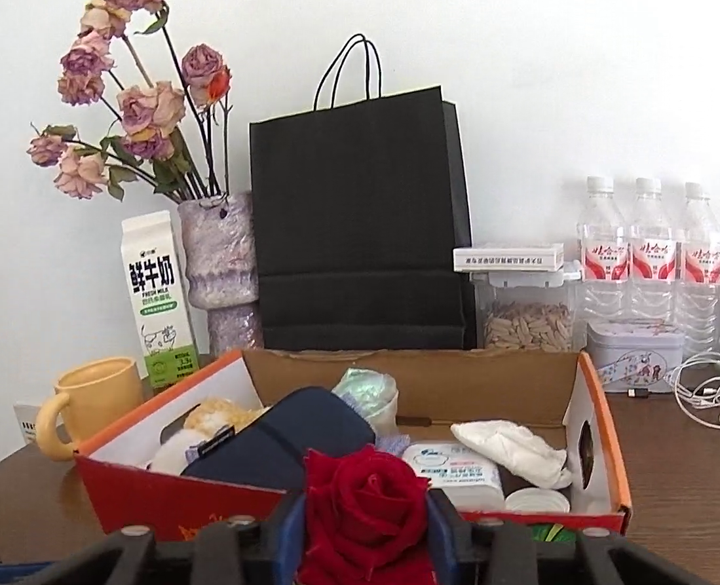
Q: Estimate the distance from the camera to the spot at <302, 34>. Reply in plain English.
A: 646 millimetres, roughly.
Q: Which sits closer to the camera, the spot at <363, 193> or the spot at <262, 66>, in this frame? Reply in plain English.
A: The spot at <363, 193> sits closer.
Q: Could you estimate how far the spot at <512, 574> is from the camera? Reply in plain English.
A: It's 67 millimetres away.
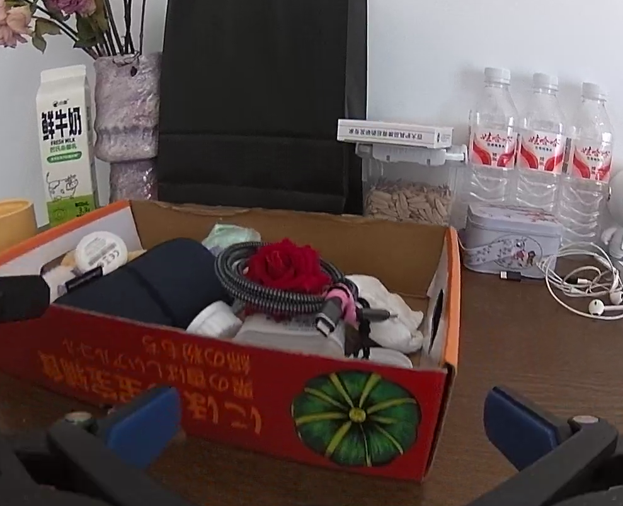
Q: Estimate the distance from the camera to the spot at <40, 60>. Reply in plain English.
A: 748 millimetres, roughly.
Q: Which sits closer to the camera, the spot at <5, 397> or the spot at <412, 153>, in this frame? Reply in plain English.
A: The spot at <5, 397> sits closer.
Q: Could you estimate how far the spot at <470, 196> is from the camera? Reply in plain English.
A: It's 542 millimetres away.
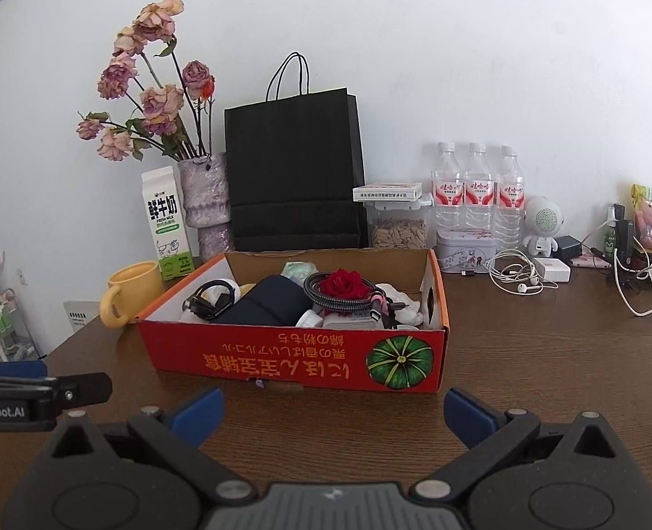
Q: Estimate the distance from the camera to the spot at <212, 63>. Reply in plain English.
A: 669 millimetres, roughly.
Q: Which sits closer to the camera, the spot at <184, 164> or the spot at <126, 170>, in this frame? Reply in plain English.
A: The spot at <184, 164> sits closer.
Q: Could you estimate how far the spot at <302, 303> is from the camera? Reply in plain English.
A: It's 409 millimetres away.
